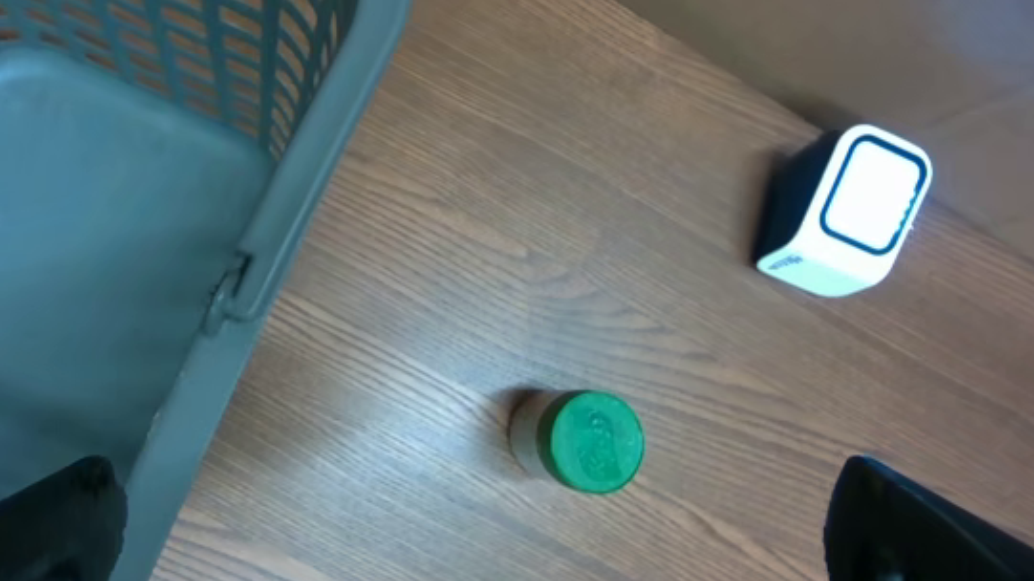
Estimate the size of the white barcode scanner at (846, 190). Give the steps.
True size ≈ 13.7 cm
Opposite edges: (804, 286), (874, 129)
Size in pixels = √((874 - 804)² + (286 - 129)²) = 172 px
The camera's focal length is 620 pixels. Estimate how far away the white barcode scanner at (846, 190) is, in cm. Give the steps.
Depth = focal length · true size / size in pixels = 620 · 13.7 / 172 = 49.4 cm
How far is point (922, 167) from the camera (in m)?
0.49
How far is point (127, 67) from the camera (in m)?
0.42
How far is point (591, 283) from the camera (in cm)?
51.2
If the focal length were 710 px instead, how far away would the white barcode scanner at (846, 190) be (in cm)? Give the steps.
Depth = focal length · true size / size in pixels = 710 · 13.7 / 172 = 56.6 cm
